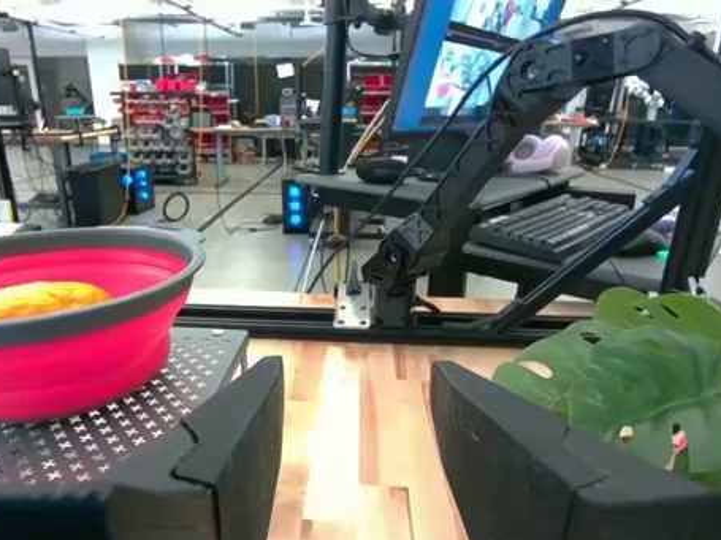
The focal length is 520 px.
<question>Suppose a robot must pull the yellow-orange oblong fruit @ (22, 298), not push it, so it ends up further off-centre in the image. Which side of the yellow-orange oblong fruit @ (22, 298) should the gripper hold, left or right?</question>
<answer>left</answer>
<question>Say someone nudges the red bowl @ (38, 342) straight toward the middle of the picture. Would it slide right or left?</question>
<answer>right</answer>
